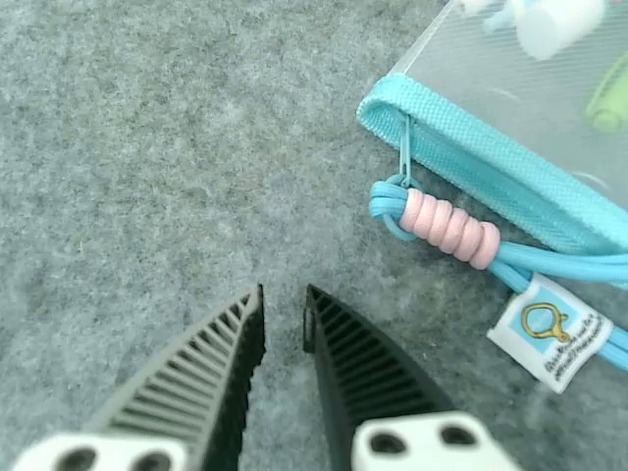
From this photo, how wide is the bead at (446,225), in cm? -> Around 1.4 centimeters.
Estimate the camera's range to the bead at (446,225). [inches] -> Around 5.5 inches.
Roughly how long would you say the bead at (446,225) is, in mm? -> Around 32 millimeters.
